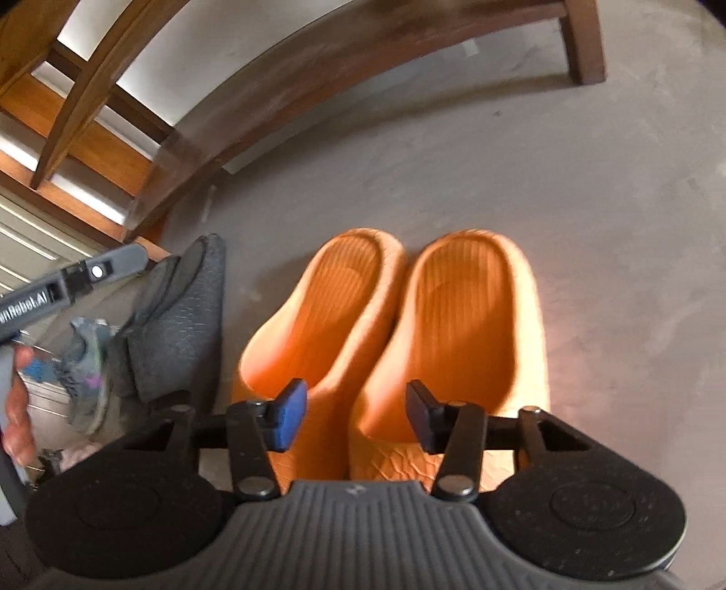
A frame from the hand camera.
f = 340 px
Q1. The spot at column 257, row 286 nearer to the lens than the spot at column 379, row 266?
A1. no

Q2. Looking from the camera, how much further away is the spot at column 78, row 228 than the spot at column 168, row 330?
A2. 5.8 cm

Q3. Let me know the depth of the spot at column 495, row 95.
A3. 28.4 cm

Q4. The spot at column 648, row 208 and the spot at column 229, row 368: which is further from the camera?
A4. the spot at column 229, row 368

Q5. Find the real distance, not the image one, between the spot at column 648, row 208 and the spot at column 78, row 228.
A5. 65.2 cm

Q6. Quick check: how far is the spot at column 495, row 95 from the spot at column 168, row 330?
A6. 41.1 cm

